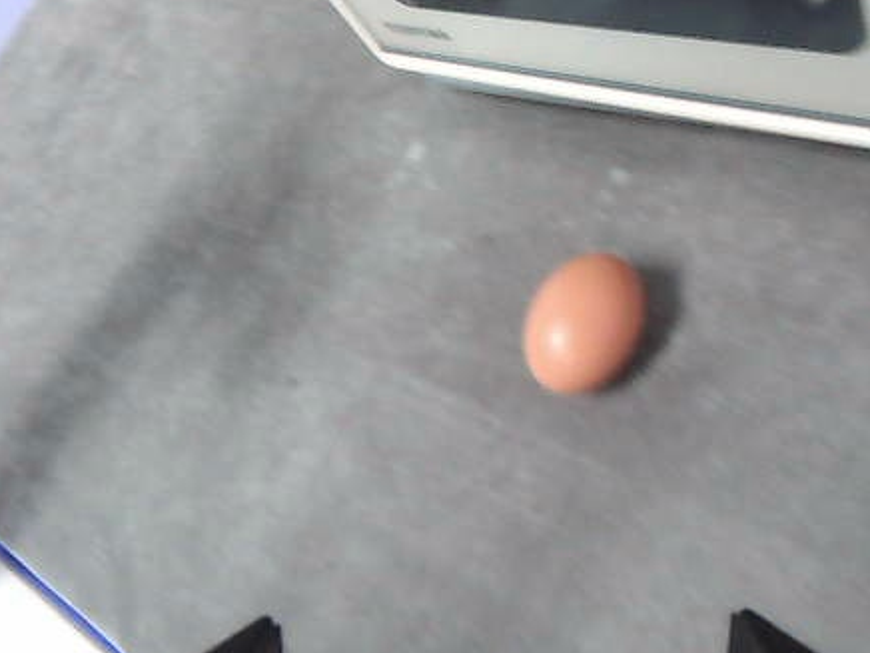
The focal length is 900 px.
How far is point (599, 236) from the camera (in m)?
0.397
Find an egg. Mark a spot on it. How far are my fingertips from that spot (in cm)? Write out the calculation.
Where the fingertips would meet: at (511, 642), depth ≈ 12.3 cm
Egg: at (583, 320), depth ≈ 34.4 cm
Ahead = object depth - fingertip depth = 34.4 - 12.3 = 22.1 cm
Right of the fingertips ≈ 2.9 cm
Down from the fingertips ≈ -7.0 cm
Straight-line distance = √(ahead² + right² + down²) = √(22.1² + 2.9² + (-7.0)²) = 23.4 cm
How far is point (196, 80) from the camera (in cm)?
58.7
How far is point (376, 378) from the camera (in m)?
0.425
